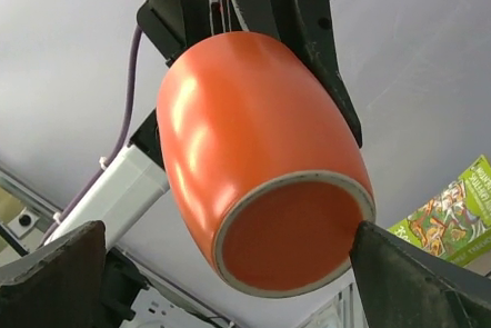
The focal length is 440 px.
If a robot that mixes up left and right were told to grab the one on the right in this view, which of the orange mug or the green book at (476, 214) would it grab?
=> The orange mug.
Which side of the orange mug, left or right in the image, would need padding to protect it from a sideways knock against the green book?
=> Right.
If a cord tied at the lens exactly reached the orange mug, would it be too short for the green book?
=> Yes.
